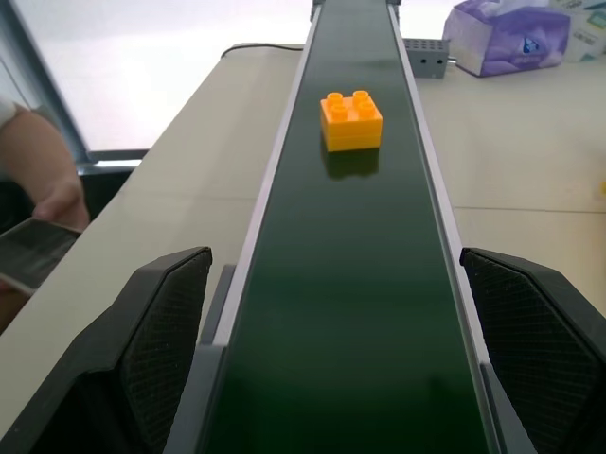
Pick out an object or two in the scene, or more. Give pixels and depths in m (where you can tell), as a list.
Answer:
- dark green conveyor [350,284]
- block [352,117]: 0.201 m

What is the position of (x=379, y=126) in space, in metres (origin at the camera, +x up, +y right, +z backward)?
(0.055, 0.041, -0.202)

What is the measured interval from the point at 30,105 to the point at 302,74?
94.2cm

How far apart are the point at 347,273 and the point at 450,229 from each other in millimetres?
51

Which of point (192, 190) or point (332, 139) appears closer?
point (332, 139)

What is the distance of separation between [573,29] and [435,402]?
0.557 meters

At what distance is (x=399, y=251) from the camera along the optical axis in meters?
0.149

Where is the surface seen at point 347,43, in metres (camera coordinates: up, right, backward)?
(0.180, 0.044, -0.360)

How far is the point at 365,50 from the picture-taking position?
1.117 feet

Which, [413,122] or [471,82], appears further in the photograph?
[471,82]

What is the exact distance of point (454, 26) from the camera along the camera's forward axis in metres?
0.481

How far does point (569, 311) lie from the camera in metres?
0.064

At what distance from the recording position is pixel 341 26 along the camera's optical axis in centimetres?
41.0

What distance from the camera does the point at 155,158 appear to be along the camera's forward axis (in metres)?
0.365

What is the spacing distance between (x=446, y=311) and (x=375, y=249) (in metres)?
0.037

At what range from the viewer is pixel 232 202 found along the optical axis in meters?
0.303

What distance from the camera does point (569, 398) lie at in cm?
6.1

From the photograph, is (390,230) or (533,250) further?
(533,250)
